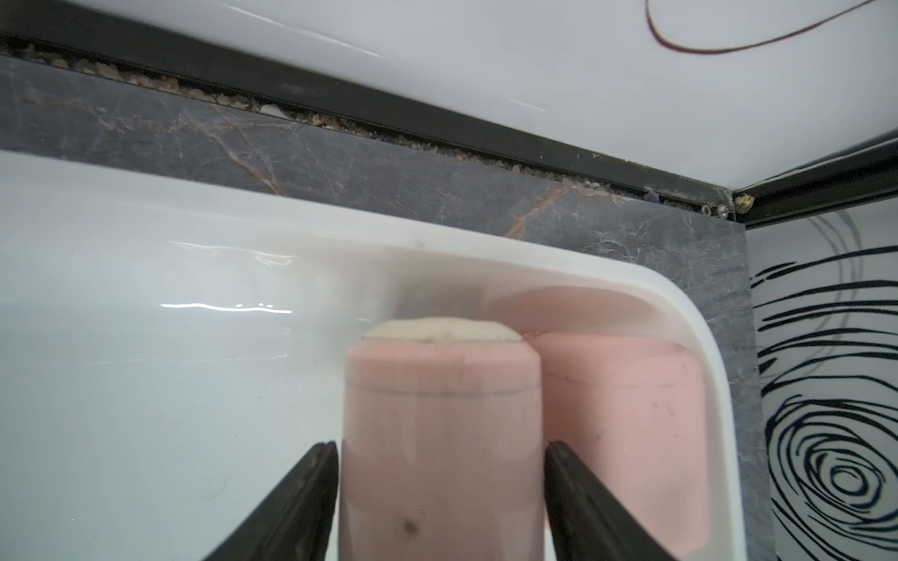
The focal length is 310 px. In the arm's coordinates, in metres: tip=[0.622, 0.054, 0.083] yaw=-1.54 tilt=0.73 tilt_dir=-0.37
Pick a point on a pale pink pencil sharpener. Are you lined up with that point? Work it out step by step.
Pale pink pencil sharpener: pixel (440, 388)
Going straight down, the gripper lands at: (441, 458)
Gap right in the picture ≈ -0.008 m
Gap up in the picture ≈ 0.021 m
Picture right, in the arm's axes = (cos(yaw), sin(yaw)) = (cos(-1.54), sin(-1.54)) = (0.031, -1.000)
Picture up, in the arm's axes = (-sin(yaw), cos(yaw)) = (1.000, 0.031)
Move = gap right × picture right + gap up × picture up = -0.008 × (0.031, -1.000) + 0.021 × (1.000, 0.031) = (0.021, 0.009) m
New position = tip + move = (0.622, 0.054) + (0.021, 0.009) = (0.643, 0.063) m
Distance to move = √(0.021² + 0.009²) = 0.023 m
Lined up (within 0.02 m)? 0.023 ≥ 0.02, so no
